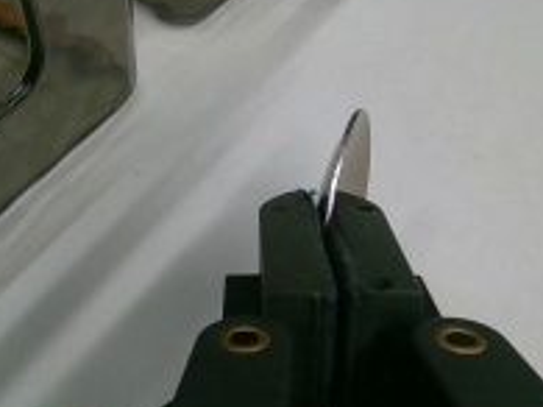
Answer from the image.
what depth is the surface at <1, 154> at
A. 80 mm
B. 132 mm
B. 132 mm
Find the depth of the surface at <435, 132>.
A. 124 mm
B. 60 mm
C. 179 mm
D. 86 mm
C. 179 mm
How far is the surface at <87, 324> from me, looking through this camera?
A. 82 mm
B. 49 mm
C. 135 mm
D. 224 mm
C. 135 mm
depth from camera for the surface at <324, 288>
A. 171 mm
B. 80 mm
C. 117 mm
B. 80 mm
